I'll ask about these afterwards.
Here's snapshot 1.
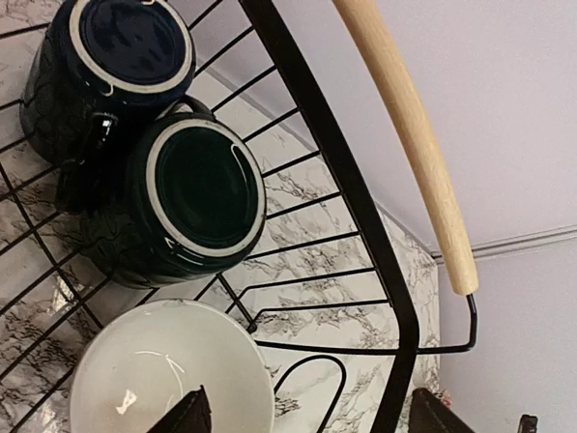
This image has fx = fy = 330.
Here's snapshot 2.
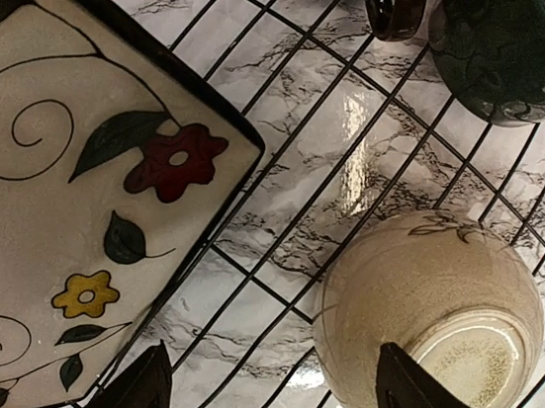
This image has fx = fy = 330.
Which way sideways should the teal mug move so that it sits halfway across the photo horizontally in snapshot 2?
left

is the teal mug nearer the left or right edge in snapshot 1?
left

